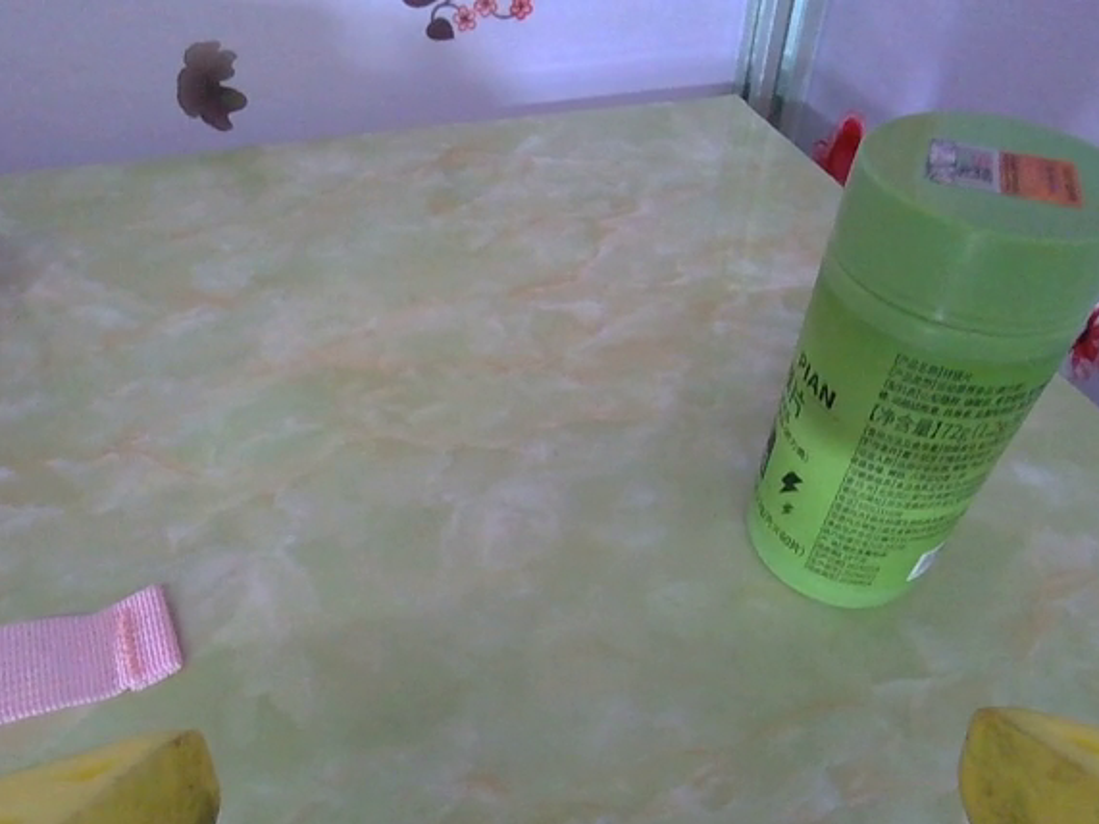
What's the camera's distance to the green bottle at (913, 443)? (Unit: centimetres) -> 15.0 cm
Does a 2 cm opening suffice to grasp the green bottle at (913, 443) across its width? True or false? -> false
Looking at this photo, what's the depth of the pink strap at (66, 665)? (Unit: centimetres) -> 17.9 cm
